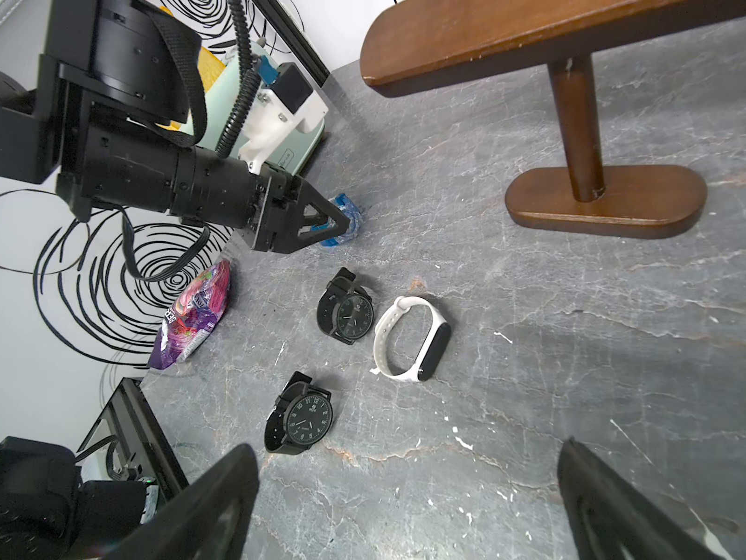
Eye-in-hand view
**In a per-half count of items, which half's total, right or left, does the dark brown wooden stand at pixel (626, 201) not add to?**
left

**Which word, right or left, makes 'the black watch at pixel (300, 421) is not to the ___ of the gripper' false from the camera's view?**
left

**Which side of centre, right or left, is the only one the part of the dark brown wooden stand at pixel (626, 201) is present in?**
right

